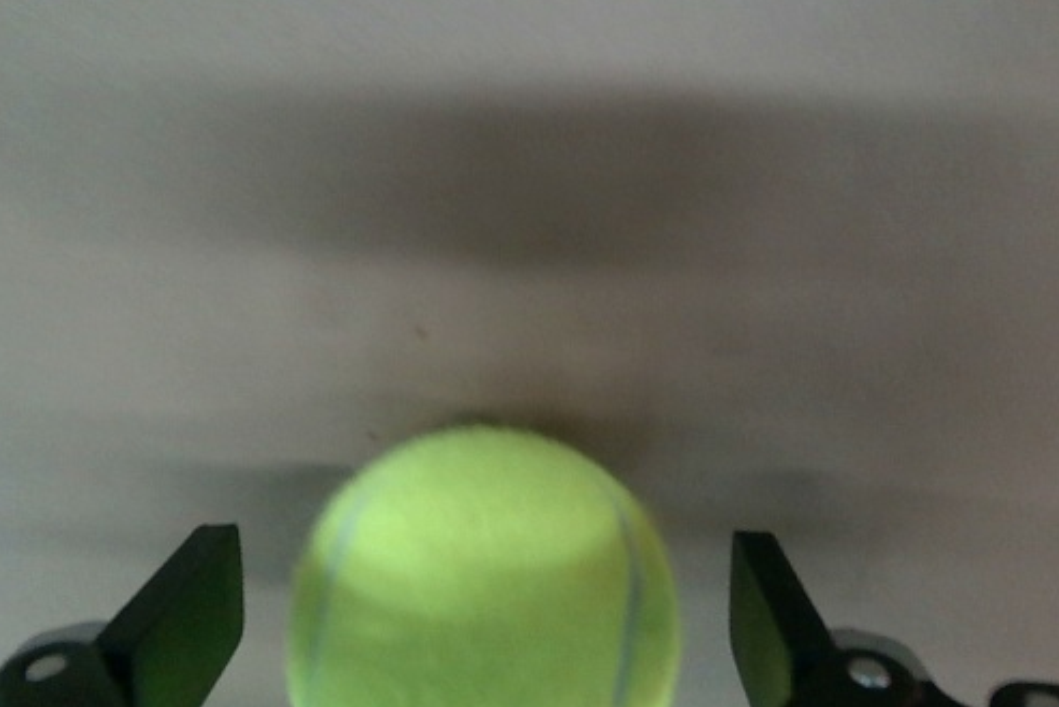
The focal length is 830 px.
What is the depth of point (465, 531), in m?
0.134
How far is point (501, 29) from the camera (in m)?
0.140
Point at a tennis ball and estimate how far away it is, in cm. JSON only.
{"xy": [484, 615], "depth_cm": 12.9}
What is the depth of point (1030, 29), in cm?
13.5
